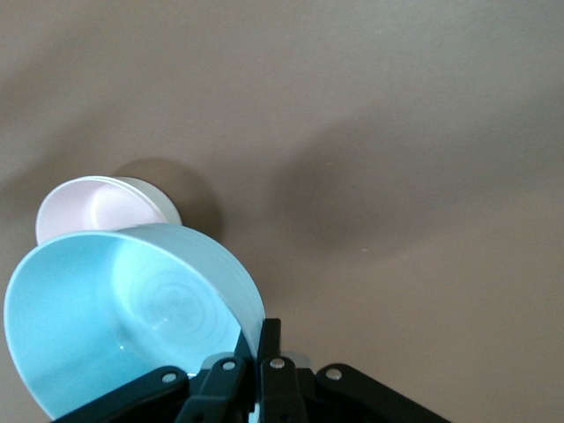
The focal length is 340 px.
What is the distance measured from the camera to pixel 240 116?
28.6 cm

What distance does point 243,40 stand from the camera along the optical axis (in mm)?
267

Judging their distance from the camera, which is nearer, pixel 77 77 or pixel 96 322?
pixel 96 322

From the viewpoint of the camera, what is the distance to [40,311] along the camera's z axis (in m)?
0.15

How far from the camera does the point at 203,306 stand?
0.18 m

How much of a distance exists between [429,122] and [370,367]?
0.24 m

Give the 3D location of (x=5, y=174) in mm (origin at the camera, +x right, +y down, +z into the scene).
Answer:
(-273, -37, 332)

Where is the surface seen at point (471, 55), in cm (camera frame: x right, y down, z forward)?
(13.8, -11.7, 25.0)

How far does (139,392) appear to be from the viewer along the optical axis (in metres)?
0.10

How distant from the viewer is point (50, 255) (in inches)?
5.76

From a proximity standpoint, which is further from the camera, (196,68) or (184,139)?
(184,139)

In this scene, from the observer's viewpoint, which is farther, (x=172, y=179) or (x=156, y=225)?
(x=172, y=179)

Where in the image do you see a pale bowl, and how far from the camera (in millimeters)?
[97, 207], 309 millimeters

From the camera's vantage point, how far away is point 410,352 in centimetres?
33.4

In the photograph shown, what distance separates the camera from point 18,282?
0.14 metres

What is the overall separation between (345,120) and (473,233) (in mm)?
148

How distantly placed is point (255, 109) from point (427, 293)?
226mm

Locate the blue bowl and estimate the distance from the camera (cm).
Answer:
[132,317], 18.9 cm

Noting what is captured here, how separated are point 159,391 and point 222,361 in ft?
0.08
